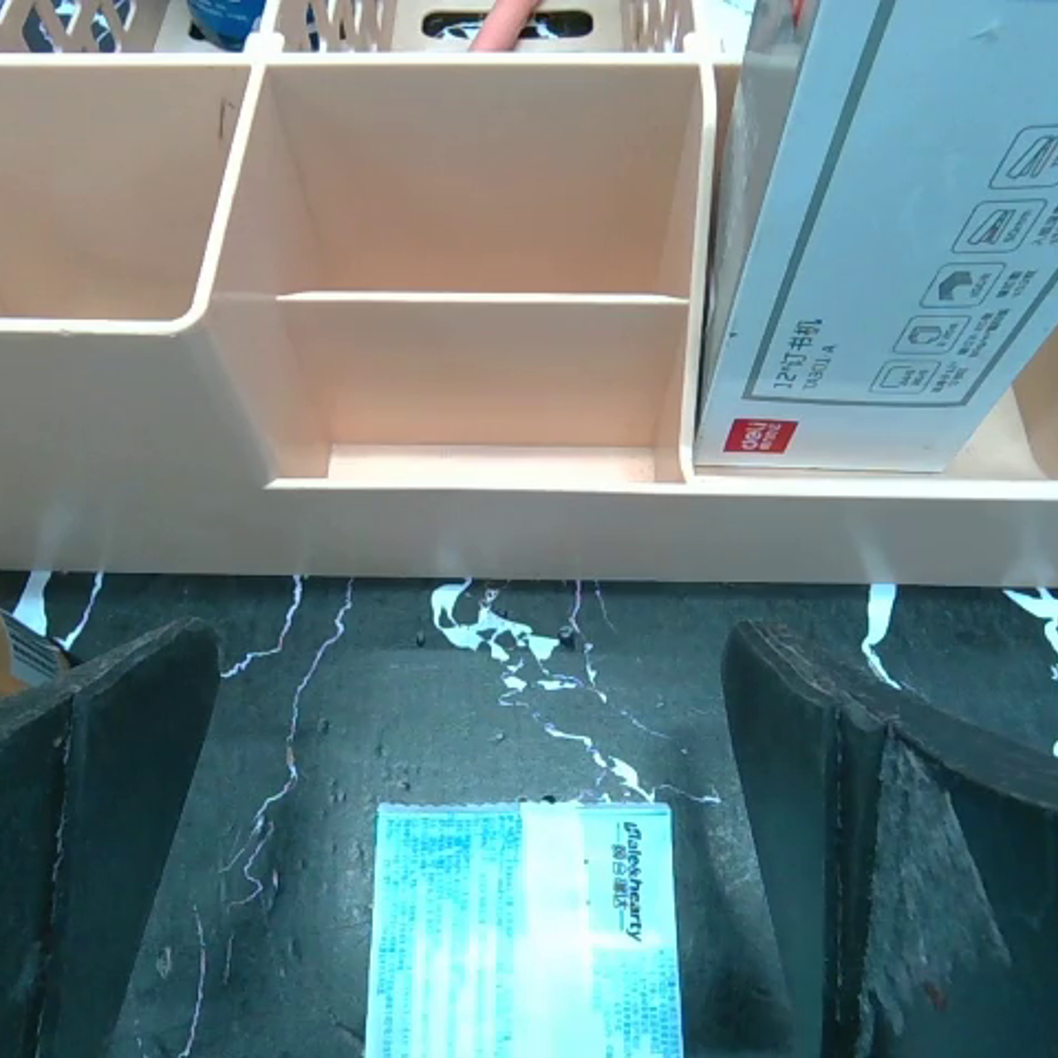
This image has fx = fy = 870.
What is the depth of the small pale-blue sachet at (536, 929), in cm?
16.9
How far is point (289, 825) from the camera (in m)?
0.180
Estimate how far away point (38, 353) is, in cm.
13.2
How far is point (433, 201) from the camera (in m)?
0.180
